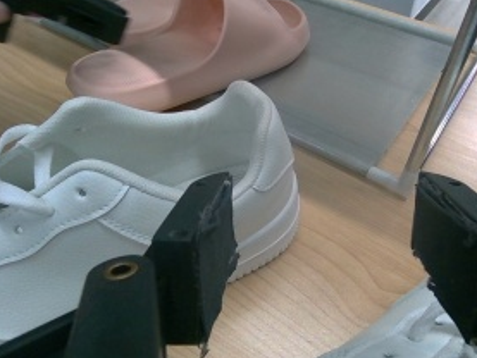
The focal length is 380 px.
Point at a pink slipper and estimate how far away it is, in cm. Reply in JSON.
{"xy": [235, 35], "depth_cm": 33.4}
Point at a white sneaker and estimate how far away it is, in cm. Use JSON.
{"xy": [62, 207], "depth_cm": 15.5}
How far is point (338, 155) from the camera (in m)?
0.304
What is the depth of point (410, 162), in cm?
26.5
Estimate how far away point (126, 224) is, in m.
0.164
